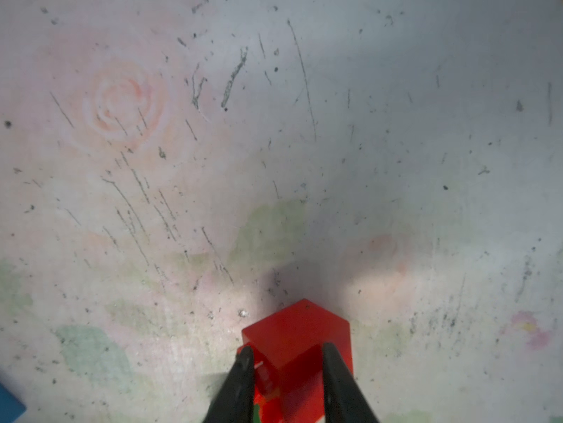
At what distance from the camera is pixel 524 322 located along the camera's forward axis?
13.0cm

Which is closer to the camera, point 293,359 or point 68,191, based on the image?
point 293,359

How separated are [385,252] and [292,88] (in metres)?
0.092

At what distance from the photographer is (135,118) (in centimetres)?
12.1

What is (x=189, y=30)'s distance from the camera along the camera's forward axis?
4.58 inches

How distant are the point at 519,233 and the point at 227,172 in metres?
0.157

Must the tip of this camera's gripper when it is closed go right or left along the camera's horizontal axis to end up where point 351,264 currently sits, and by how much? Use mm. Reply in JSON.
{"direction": "right", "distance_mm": 37}

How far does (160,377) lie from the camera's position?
0.136 m

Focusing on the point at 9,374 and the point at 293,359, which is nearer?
the point at 293,359

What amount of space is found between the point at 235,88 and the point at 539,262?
7.15 inches

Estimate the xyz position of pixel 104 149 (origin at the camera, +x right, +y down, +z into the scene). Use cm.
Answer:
(-9.0, -2.9, 12.3)

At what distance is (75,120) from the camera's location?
121 mm

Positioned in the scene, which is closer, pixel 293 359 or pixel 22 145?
pixel 293 359

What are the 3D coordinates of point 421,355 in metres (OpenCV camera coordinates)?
(0.080, 0.076, 0.133)

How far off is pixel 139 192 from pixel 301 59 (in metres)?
0.103

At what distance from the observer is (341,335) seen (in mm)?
99

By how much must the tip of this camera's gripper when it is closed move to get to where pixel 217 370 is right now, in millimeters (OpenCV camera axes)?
(-38, 32, 42)

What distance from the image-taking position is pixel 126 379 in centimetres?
13.6

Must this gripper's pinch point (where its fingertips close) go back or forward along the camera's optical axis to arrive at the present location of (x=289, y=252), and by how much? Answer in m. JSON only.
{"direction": "forward", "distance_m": 0.034}

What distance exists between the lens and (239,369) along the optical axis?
7.8cm

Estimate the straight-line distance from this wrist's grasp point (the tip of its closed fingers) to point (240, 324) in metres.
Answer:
0.046

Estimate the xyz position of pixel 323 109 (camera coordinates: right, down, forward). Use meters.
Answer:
(0.021, -0.047, 0.119)

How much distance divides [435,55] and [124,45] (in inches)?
5.91

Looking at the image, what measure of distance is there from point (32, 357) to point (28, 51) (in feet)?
0.500

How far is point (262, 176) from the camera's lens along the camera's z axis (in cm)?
12.3
